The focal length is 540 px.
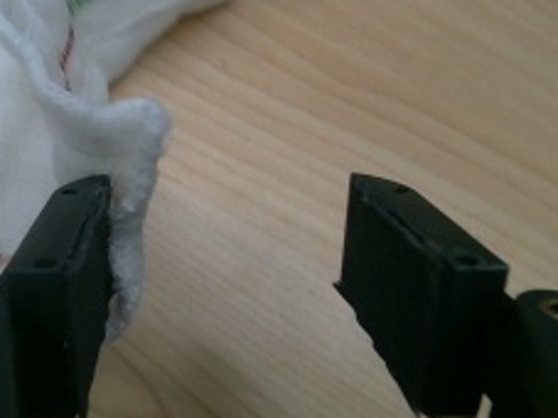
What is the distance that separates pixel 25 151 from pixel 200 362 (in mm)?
70

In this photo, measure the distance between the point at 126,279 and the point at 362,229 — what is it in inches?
1.62

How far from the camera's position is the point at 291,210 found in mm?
161

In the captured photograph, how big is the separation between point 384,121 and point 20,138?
11.8cm

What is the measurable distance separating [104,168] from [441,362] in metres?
0.06

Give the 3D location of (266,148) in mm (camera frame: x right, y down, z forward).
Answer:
(-4, -19, 167)

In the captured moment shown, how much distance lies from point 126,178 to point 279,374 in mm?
71

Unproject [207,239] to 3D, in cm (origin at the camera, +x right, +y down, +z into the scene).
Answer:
(-2.0, 0.8, 14.8)

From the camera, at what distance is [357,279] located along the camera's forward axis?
0.09m

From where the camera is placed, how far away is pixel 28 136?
0.431 ft

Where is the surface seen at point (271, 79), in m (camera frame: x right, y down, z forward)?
(-0.003, -0.043, 0.180)

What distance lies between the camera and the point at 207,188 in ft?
0.51

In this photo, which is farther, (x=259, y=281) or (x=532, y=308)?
(x=259, y=281)

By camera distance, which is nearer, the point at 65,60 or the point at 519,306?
the point at 519,306

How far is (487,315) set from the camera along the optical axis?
0.07 m

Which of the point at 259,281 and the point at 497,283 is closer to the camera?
the point at 497,283

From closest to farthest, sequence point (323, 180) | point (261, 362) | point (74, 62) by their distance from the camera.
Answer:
1. point (74, 62)
2. point (261, 362)
3. point (323, 180)

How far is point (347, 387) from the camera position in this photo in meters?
0.14

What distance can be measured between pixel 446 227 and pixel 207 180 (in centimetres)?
8.6

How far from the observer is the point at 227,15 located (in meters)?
0.19

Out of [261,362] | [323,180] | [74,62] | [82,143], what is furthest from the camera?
[323,180]

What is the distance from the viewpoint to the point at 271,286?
0.488 feet

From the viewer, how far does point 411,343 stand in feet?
0.26
